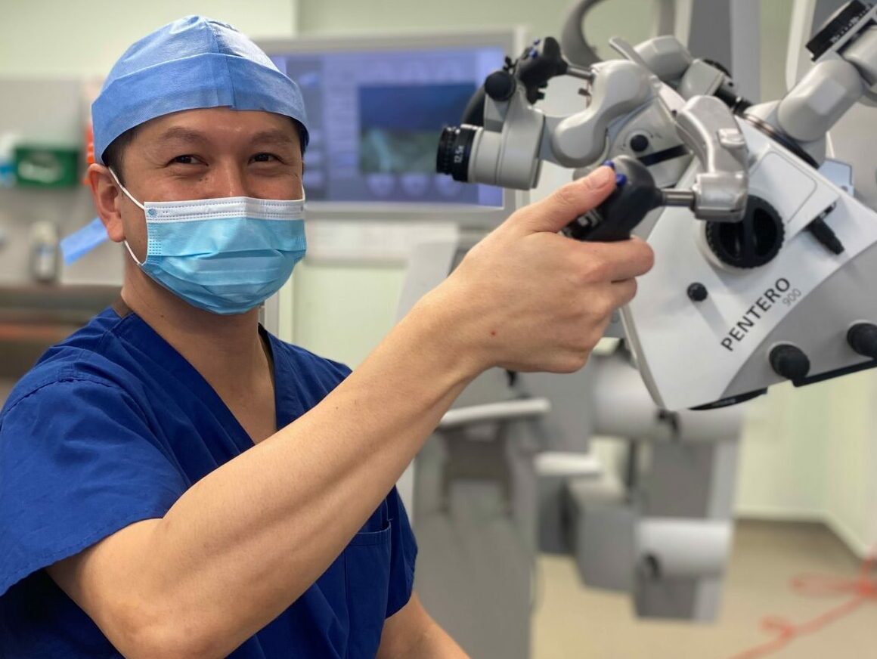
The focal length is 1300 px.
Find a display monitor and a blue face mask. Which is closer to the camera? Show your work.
Display monitor: pixel (391, 121), depth ≈ 221.0 cm
Blue face mask: pixel (223, 249), depth ≈ 124.2 cm
Compare the depths: 124.2 < 221.0
Closer to the camera: blue face mask
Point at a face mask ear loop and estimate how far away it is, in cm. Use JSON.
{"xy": [135, 202], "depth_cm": 124.5}
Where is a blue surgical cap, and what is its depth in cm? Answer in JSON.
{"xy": [190, 78], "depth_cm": 121.0}
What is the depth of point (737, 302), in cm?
119.6
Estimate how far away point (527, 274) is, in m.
1.04
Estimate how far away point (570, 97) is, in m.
1.28
